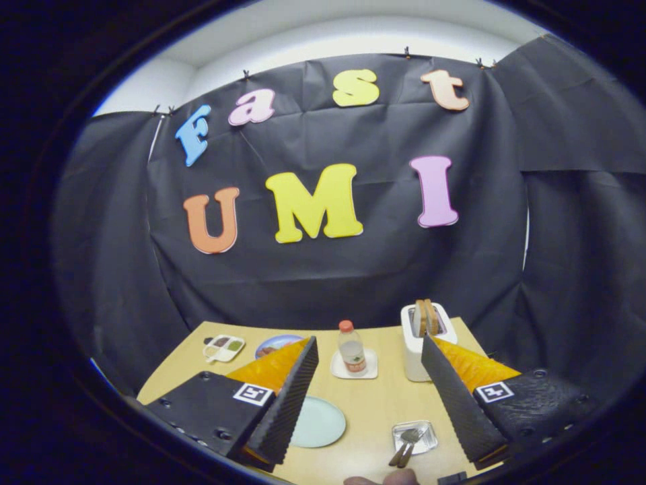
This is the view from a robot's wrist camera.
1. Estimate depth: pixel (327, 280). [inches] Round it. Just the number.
34
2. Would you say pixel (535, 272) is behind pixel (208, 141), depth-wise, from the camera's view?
nope
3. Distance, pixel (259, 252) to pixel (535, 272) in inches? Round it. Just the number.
47
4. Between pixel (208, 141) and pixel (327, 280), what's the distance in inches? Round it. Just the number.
36
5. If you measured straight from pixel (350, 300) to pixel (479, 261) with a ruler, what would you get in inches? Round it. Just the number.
23
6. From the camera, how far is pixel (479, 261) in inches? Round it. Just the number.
28
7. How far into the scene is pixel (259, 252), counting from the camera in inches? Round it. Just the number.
34
